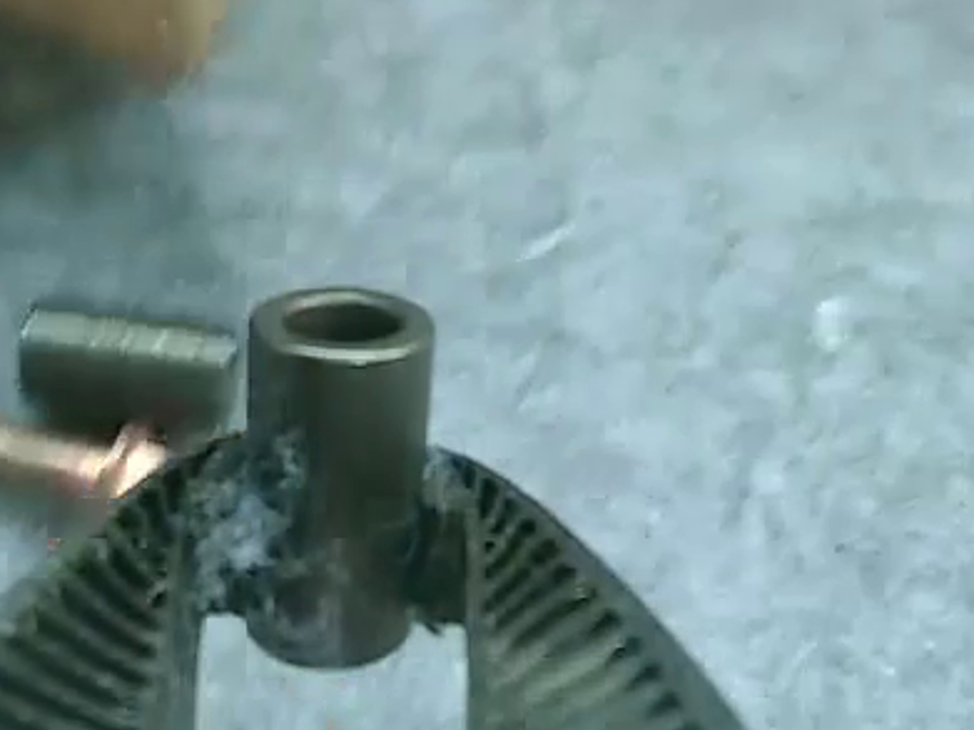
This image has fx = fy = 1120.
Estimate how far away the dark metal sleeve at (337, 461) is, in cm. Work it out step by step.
Real size ~ 3.7 cm
Edges: (333, 667), (342, 291)
Size in pixels = sqrt((342 - 333)**2 + (667 - 291)**2) = 376 px
Distance = focal length * real size / size in pixels = 1120 * 3.7 / 376 = 11.0 cm
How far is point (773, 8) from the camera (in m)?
0.215
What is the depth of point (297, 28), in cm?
20.9
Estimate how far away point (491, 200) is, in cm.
20.5
